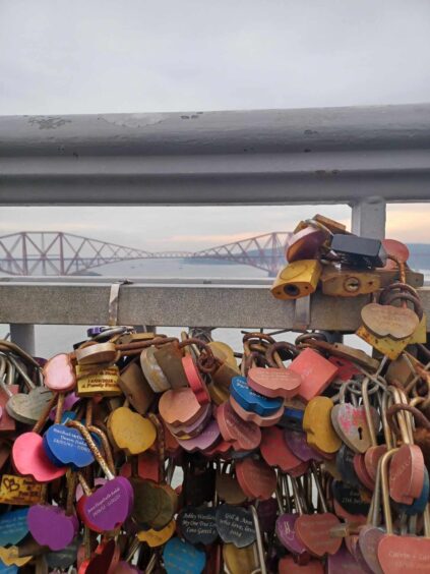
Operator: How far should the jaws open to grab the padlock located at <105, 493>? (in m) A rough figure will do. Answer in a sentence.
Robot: The padlock located at <105, 493> is roughly 0.04 meters across.
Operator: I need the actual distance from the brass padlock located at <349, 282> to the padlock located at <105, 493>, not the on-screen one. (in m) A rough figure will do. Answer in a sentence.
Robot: The vector from the brass padlock located at <349, 282> to the padlock located at <105, 493> has a length of 0.23 meters.
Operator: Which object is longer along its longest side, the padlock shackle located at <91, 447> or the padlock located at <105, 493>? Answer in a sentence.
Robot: Between the padlock located at <105, 493> and the padlock shackle located at <91, 447>, the bigger item is the padlock.
